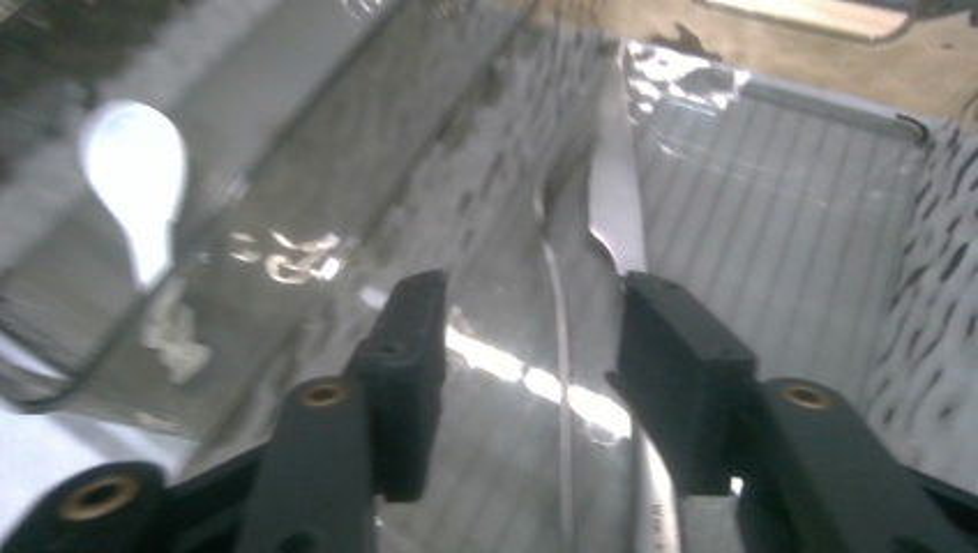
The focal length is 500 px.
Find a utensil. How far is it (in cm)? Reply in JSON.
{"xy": [130, 144], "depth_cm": 22.5}
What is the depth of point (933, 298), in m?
0.157
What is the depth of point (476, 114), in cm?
24.0
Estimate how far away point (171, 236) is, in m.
0.213
